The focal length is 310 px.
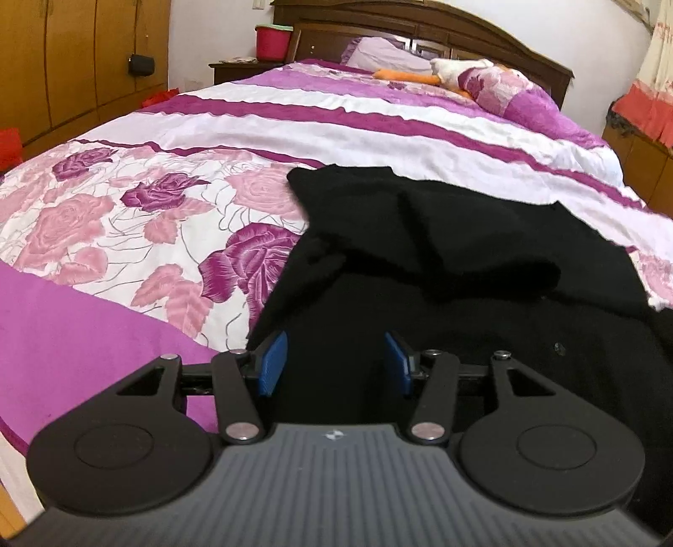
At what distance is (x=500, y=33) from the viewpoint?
4.744ft

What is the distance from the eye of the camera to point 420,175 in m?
0.40

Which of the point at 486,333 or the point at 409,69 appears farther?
the point at 409,69

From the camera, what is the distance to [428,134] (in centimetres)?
56.8

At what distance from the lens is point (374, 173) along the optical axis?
1.193ft

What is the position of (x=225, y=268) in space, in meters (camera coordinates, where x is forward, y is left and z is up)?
(0.213, 0.078, -0.003)

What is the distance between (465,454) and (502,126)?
34.48 inches

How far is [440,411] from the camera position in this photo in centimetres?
6.7

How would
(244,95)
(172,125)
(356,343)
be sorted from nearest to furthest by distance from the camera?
1. (356,343)
2. (172,125)
3. (244,95)

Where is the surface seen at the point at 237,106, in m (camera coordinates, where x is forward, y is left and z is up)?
(0.642, 0.226, 0.367)

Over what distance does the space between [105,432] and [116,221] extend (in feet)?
0.85

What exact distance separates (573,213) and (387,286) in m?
0.40

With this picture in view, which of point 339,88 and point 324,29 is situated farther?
point 324,29

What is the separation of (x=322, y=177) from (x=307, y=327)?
0.653 ft

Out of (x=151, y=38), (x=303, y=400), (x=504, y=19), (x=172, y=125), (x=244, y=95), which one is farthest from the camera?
(x=151, y=38)

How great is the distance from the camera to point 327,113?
619 millimetres

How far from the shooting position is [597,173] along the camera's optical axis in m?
0.66

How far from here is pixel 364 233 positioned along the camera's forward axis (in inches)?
9.24

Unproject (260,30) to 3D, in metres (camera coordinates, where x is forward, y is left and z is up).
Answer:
(1.568, 0.475, 1.494)

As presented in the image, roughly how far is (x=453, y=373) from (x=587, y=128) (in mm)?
2737

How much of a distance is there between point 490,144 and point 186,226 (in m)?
0.64

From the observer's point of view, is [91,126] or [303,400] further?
[91,126]

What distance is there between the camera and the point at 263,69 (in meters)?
1.66
